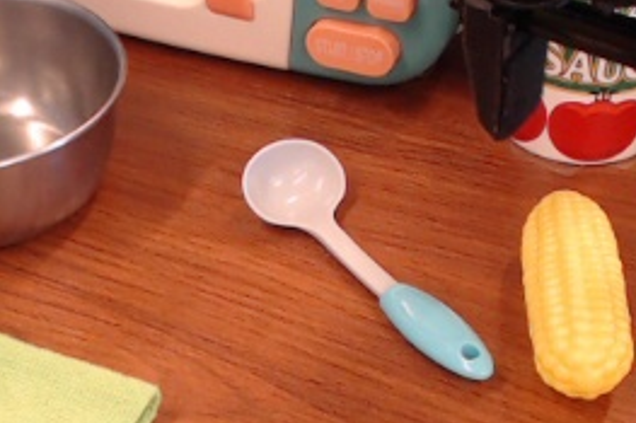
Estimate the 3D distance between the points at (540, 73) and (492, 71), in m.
0.029
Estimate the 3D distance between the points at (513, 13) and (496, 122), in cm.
3.9
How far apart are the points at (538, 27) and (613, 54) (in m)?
0.026
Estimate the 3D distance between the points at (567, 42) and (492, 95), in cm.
3.1
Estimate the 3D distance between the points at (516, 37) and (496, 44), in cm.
0.9
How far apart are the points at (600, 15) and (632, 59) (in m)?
0.017
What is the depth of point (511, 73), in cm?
46.1
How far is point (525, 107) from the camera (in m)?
0.481
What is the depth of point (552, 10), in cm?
43.8
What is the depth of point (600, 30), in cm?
43.1
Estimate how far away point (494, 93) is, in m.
0.462
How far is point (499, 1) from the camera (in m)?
0.442
